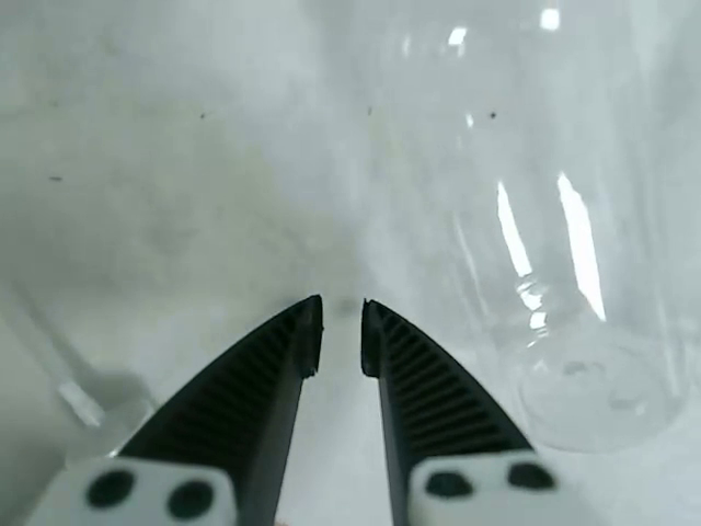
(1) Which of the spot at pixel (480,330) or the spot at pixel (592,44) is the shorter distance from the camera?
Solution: The spot at pixel (592,44)
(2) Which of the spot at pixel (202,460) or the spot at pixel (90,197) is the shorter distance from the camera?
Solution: The spot at pixel (202,460)
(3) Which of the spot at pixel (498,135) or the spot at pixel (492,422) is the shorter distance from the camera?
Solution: The spot at pixel (492,422)
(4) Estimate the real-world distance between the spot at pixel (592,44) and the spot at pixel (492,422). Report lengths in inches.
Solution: ~3.4 inches
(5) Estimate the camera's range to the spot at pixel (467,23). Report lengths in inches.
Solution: ~4.3 inches
